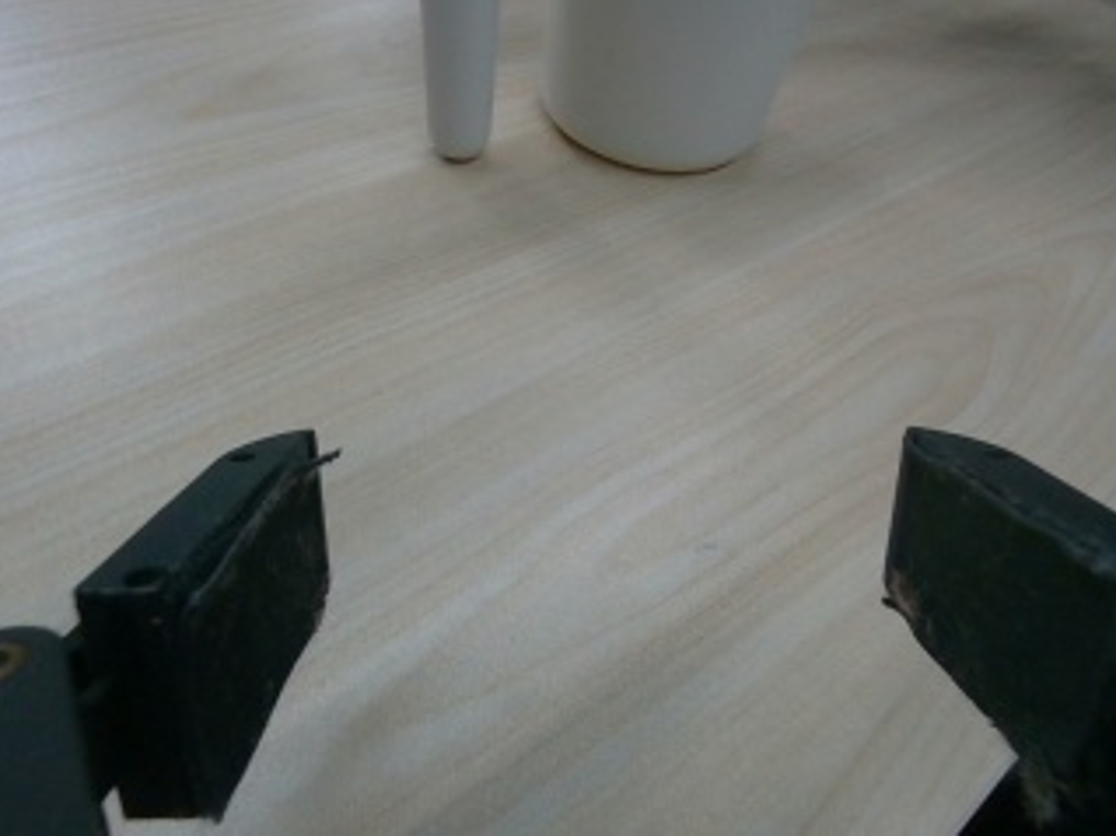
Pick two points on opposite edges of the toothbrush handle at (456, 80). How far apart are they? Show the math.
Real span ≈ 1.7 cm
Opposite edges: (428, 80), (495, 80)
Span in pixels = 495 − 428 = 67 px
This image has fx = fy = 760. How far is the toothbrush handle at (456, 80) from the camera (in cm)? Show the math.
Distance = focal length × real span ÷ span in pixels = 760 × 1.7 ÷ 67 = 19.3 cm
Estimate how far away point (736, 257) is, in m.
0.201
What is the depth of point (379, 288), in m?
0.175
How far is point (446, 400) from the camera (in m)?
0.155
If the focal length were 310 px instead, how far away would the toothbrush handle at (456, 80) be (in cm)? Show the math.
Distance = focal length × real span ÷ span in pixels = 310 × 1.7 ÷ 67 = 7.9 cm
